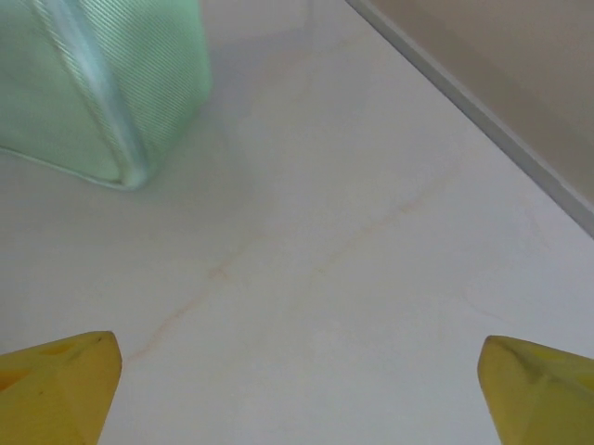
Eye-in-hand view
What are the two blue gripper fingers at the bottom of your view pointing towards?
The gripper fingers at the bottom are yellow, not blue, and they point inwards towards each other over the pale surface.
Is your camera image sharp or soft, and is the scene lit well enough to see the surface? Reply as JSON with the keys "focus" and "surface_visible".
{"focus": "soft", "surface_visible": true}
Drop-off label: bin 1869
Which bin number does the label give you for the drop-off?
Bin 1869
Tell me which of the spot at pixel <254, 145> and the spot at pixel <337, 350> sits nearer to the lens.
The spot at pixel <337, 350> is nearer.
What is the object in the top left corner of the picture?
It is a mint-green, fabric-like item with a fine woven texture and a pale trimmed edge, possibly a case or box.
i need the depth for the spot at pixel <327, 132>
Roughly is fine.
Around 0.25 m.
Range to the mint-green case at <102, 83>? Roughly is fine.
Around 0.15 m.
how far between the mint-green case at <102, 83> and the spot at pixel <254, 145>
Roughly is fine.
The distance is about 0.11 m.
